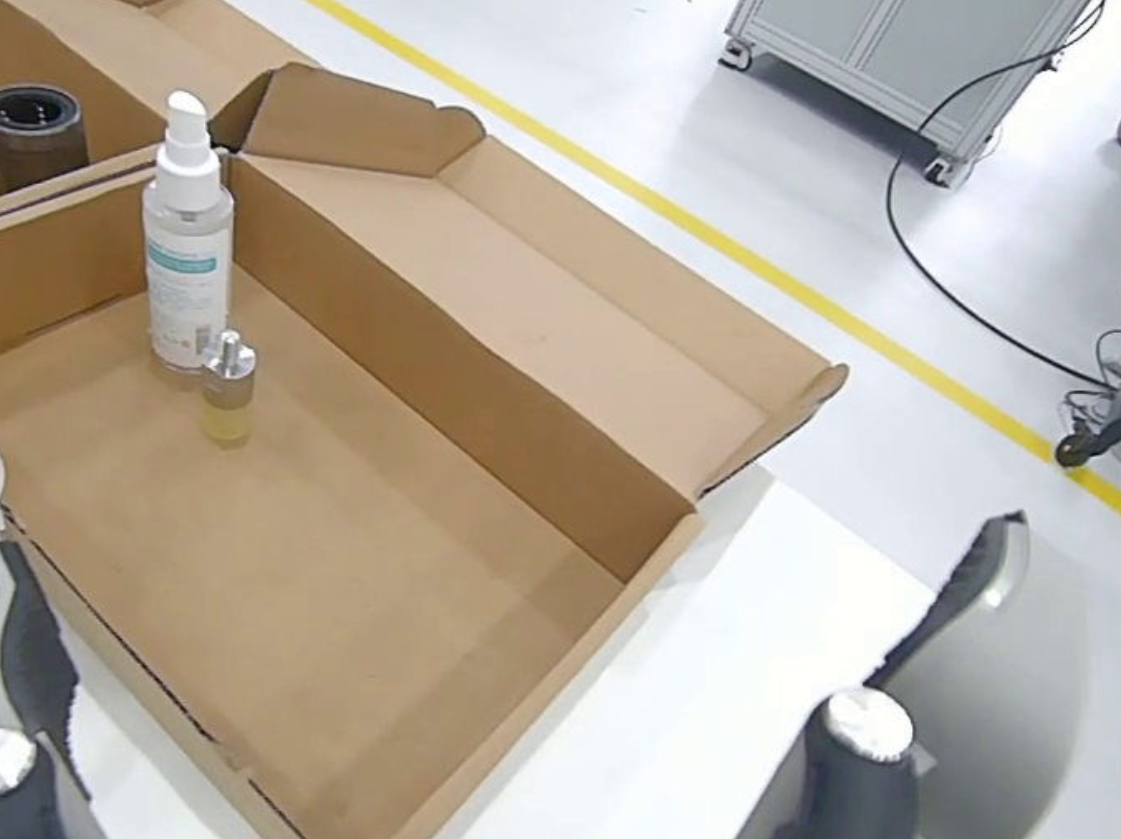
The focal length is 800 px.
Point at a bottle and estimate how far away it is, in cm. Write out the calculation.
Pixel: (187, 215)
Edges: (144, 233), (230, 233)
Size in the image = 230 - 144 = 86 px
Real size ≈ 3.9 cm
Depth = focal length · real size / size in the image = 800 · 3.9 / 86 = 36.3 cm
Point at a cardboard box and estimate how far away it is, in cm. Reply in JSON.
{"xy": [497, 404], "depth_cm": 40.8}
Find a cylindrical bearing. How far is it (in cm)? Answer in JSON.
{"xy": [33, 131], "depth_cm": 40.3}
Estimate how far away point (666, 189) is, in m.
2.015
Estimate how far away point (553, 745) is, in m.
0.354
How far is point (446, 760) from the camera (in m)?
0.332
